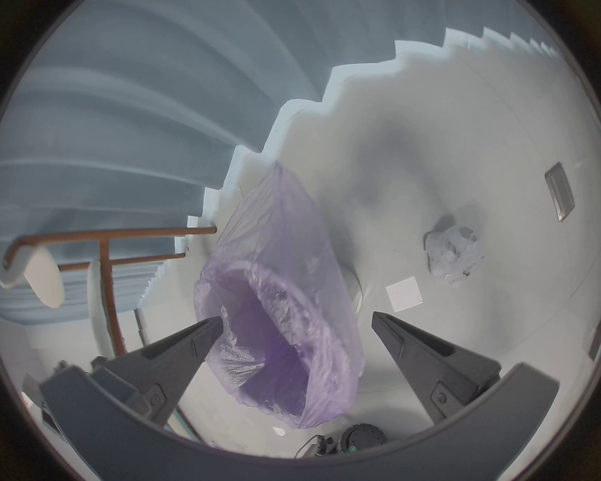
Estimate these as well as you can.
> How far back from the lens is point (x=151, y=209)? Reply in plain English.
Roughly 39.7 cm.
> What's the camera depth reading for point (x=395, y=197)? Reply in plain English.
It's roughly 29.1 cm from the lens.
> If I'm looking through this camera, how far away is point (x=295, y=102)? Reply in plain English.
Close to 37.0 cm.
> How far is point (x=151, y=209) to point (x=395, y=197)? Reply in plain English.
Best guess: 67.1 cm.
